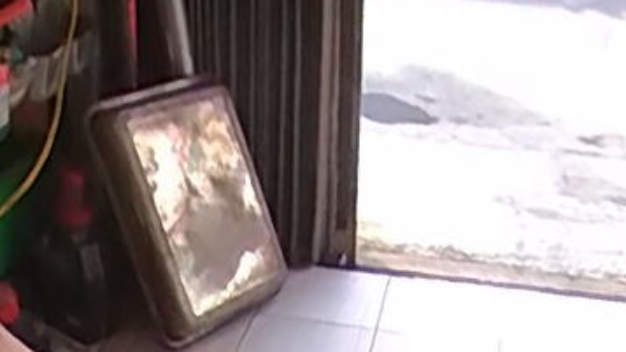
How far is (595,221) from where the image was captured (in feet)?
6.743

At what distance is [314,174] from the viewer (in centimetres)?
164.3

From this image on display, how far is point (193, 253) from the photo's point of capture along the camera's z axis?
1.451m

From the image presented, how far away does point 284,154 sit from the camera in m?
1.600

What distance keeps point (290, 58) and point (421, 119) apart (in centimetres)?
125.4

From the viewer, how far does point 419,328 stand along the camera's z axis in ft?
5.331

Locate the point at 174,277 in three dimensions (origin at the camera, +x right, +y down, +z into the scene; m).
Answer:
(-0.198, 0.146, 1.421)

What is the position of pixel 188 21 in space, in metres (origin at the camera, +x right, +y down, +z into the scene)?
(-0.193, -0.239, 1.560)

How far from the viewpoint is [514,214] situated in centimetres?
204.1

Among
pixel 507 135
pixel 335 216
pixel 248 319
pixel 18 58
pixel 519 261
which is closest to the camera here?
pixel 18 58

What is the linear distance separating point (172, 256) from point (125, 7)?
36.9 cm

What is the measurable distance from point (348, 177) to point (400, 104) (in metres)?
1.219

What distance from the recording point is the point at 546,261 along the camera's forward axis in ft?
6.252

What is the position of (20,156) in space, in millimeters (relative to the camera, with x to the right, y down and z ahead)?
(-420, -27, 1441)

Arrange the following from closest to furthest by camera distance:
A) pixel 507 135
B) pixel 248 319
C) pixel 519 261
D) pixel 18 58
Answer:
pixel 18 58, pixel 248 319, pixel 519 261, pixel 507 135

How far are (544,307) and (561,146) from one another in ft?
3.747

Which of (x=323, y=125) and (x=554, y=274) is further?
(x=554, y=274)

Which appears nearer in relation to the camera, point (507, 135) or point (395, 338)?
point (395, 338)

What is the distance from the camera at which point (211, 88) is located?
1.470 meters

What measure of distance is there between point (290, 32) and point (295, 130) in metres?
0.158

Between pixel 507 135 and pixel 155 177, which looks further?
pixel 507 135

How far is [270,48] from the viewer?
60.80 inches

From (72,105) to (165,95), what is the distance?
0.440ft
